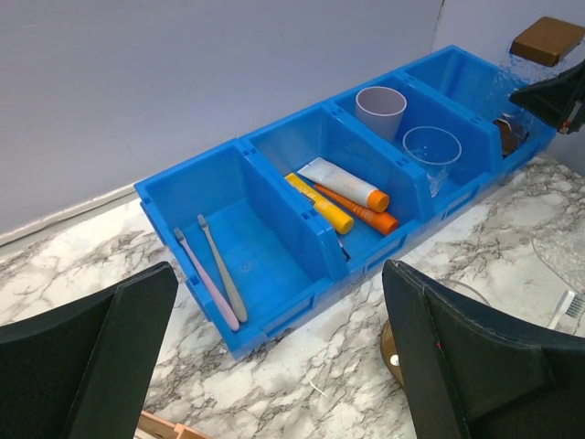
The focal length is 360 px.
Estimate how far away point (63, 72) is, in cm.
45.3
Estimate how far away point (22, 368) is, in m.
0.065
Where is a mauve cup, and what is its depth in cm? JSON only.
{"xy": [380, 105], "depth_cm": 58.9}
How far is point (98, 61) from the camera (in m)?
0.466
